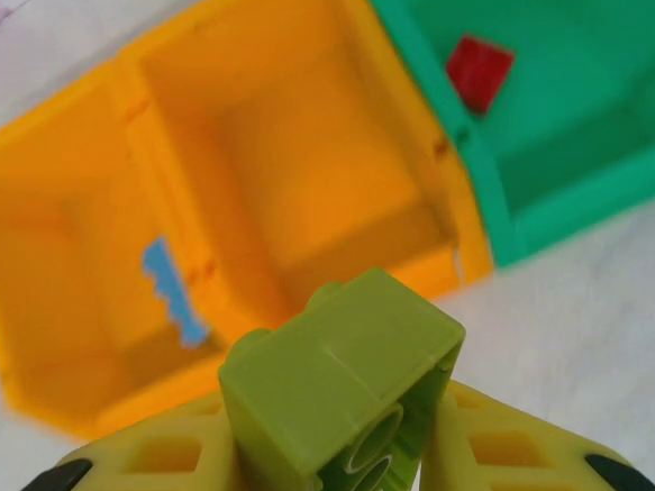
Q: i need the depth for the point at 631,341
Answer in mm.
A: 228
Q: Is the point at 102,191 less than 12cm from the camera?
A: no
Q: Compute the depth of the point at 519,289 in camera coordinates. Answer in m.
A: 0.242
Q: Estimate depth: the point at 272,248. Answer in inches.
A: 10.6
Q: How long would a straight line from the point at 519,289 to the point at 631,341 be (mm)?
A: 60
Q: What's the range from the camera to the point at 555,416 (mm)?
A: 232
